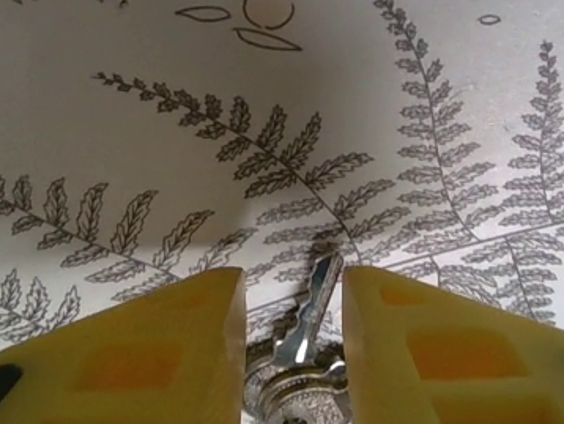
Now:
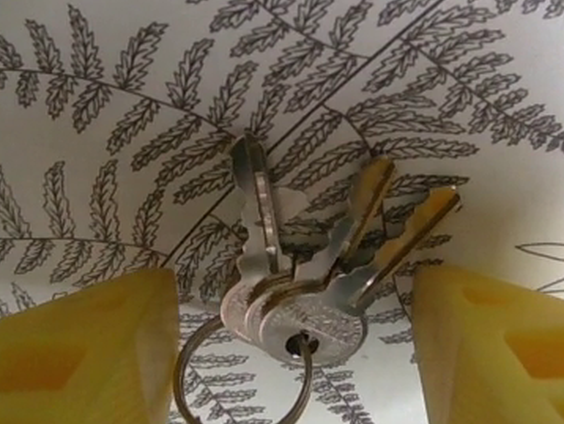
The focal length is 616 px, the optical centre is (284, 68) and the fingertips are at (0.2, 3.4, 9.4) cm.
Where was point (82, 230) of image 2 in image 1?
[180, 269]
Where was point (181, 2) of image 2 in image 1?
[394, 150]
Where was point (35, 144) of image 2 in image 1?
[202, 189]
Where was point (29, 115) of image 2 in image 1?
[216, 168]
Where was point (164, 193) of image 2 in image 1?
[273, 268]
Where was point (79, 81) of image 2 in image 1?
[278, 163]
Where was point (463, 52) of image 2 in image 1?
[533, 262]
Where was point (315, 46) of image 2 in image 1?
[454, 218]
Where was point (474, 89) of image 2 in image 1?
[524, 287]
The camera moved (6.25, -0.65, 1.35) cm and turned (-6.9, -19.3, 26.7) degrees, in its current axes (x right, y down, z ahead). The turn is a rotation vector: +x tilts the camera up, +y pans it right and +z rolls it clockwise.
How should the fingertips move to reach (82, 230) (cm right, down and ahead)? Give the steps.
In image 1: (180, 269)
Lens distortion: small
Corrected for the turn = (180, 269) rotated by (6.9, 19.3, -26.7) degrees = (466, 172)
Disparity in x = 466 - 82 = 384 px
Pixels from centre = 466 - 284 = 182 px
Depth = (focal length * move right - pixels from centre * move ahead) / disparity = (616 * 6.25 - 182 * 1.35) / 384 = (3850 - 245.7) / 384 = 3604.3 / 384 = 9.4 cm
Right of the camera = (x - centre x) * depth / focal length = (82 - 284) * 9.4 / 616 = -3.1 cm
Down from the camera = (y - centre y) * depth / focal length = (230 - 68) * 9.4 / 616 = 2.5 cm
Offset = (right, down, depth) - fingertips = (-3.1, 2.5, 9.4) - (0.2, 3.4, 9.4) = (-3.3, -0.9, 0.0) cm
If I closed now, would that point be between the fingertips? maybe
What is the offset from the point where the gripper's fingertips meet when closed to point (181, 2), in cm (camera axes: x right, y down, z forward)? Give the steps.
In image 1: (394, 150)
Lens distortion: small
Corrected for the turn = (394, 150) rotated by (6.9, 19.3, -26.7) degrees = (635, -35)
Disparity in x = 635 - 181 = 454 px
Pixels from centre = 635 - 284 = 351 px
Depth = (focal length * move right - pixels from centre * move ahead) / disparity = (616 * 6.25 - 351 * 1.35) / 454 = (3850 - 473.85) / 454 = 3376.15 / 454 = 7.4 cm
Right of the camera = (x - centre x) * depth / focal length = (181 - 284) * 7.4 / 616 = -1.2 cm
Down from the camera = (y - centre y) * depth / focal length = (2 - 68) * 7.4 / 616 = -0.8 cm
Offset = (right, down, depth) - fingertips = (-1.2, -0.8, 7.4) - (0.2, 3.4, 9.4) = (-1.4, -4.2, -2.0) cm
If I closed now, would that point be between the fingertips? no
